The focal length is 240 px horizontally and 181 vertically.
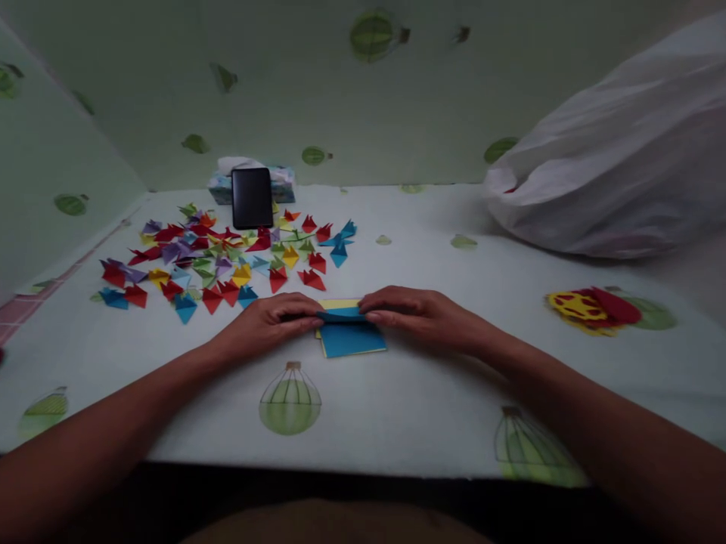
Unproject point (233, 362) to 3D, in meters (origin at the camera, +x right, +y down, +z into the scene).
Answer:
(-0.130, 0.120, 0.211)

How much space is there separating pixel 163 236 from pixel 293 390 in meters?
0.41

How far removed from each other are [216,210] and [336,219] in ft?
0.91

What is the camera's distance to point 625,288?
1.331 feet

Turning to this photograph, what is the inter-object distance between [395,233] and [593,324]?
30.4 cm

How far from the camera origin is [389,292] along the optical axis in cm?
28.0

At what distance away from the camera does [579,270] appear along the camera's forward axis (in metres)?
0.42

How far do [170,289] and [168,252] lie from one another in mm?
99

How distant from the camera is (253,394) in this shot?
22.5cm

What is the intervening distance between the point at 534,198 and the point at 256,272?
423 mm

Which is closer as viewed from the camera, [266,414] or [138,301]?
[266,414]

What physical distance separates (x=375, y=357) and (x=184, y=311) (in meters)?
0.27

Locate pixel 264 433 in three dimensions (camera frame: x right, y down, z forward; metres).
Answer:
(-0.092, 0.202, 0.202)

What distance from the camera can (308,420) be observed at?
0.22 m

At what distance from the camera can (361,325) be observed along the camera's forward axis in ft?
0.96

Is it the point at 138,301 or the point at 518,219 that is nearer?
the point at 138,301

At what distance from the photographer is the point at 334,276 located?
0.36 m

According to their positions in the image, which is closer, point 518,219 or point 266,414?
point 266,414

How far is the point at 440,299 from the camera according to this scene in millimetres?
246

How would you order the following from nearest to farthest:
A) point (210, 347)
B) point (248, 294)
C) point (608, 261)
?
point (210, 347) → point (248, 294) → point (608, 261)

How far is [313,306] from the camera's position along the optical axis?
0.27 meters

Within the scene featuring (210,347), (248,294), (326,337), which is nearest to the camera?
(210,347)

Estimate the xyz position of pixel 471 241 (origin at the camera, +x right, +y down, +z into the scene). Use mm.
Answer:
(181, -69, 457)
